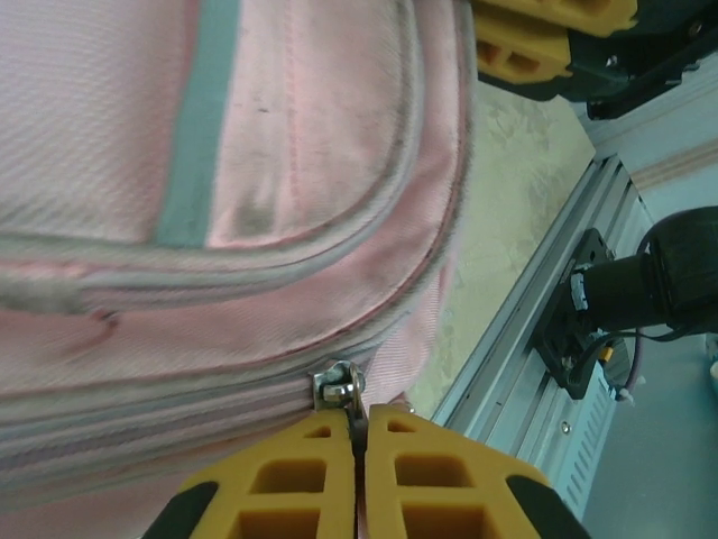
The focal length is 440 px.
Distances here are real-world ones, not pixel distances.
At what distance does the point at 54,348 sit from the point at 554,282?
15.65 inches

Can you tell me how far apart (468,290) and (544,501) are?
264 mm

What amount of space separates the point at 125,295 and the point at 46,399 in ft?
0.064

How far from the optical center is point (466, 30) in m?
0.113

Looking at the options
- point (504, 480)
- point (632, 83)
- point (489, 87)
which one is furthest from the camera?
point (489, 87)

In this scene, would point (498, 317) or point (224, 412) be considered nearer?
point (224, 412)

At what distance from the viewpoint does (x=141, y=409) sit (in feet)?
0.239

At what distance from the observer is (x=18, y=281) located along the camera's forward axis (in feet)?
0.207

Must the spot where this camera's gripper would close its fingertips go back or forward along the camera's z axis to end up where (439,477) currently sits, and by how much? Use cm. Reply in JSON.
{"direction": "back", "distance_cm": 2.1}

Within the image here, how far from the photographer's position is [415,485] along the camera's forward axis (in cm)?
7.3

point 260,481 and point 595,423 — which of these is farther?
point 595,423

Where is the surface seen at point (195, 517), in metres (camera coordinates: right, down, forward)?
(-0.021, 0.032, 0.056)

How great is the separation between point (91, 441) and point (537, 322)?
34.7 centimetres

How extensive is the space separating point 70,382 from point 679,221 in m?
0.392

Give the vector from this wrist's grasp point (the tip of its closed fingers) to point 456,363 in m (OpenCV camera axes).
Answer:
(0.065, 0.029, 0.191)

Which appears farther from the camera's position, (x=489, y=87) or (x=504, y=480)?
(x=489, y=87)

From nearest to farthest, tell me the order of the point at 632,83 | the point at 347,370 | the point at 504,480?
the point at 504,480 → the point at 347,370 → the point at 632,83

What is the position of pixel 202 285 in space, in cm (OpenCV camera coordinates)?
(-2.6, 0.3, 7.4)

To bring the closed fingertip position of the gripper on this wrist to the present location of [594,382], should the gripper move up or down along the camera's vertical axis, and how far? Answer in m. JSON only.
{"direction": "down", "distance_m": 0.069}

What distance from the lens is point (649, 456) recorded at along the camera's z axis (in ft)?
1.354

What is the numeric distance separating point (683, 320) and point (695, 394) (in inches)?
11.49

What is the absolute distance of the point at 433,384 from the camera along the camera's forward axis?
0.268 m

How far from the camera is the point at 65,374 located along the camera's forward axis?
6.8 centimetres

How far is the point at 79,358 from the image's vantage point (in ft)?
0.223

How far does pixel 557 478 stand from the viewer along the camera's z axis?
1.034ft

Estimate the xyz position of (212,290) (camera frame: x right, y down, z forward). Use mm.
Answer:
(-24, 4, 75)

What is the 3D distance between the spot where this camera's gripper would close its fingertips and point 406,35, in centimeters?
9.3
